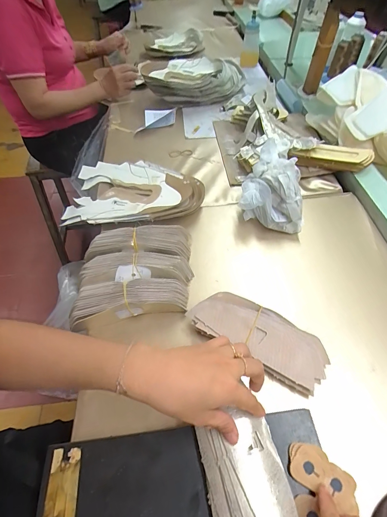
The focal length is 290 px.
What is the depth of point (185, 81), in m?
0.842
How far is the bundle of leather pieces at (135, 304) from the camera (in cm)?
43.2
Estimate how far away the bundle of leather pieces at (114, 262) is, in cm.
46.2
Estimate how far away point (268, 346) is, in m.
0.389
